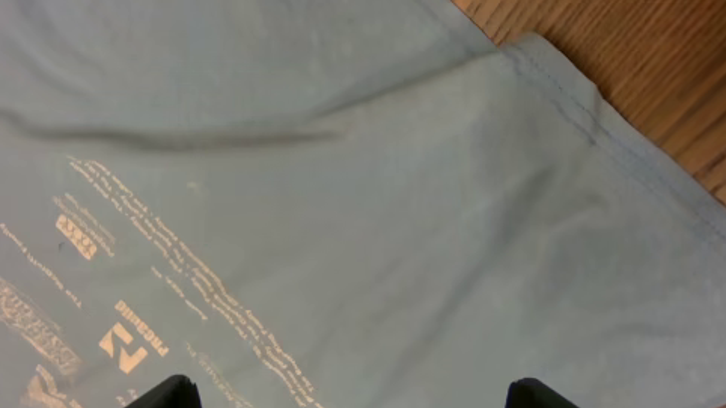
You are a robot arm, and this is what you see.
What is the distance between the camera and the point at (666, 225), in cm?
~22.4 cm.
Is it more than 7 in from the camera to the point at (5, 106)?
Yes.
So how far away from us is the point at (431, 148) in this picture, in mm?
~252 mm.
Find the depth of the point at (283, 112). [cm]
~27.5 cm.
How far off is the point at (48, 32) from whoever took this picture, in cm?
~31.9 cm.
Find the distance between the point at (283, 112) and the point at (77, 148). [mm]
~173 mm.
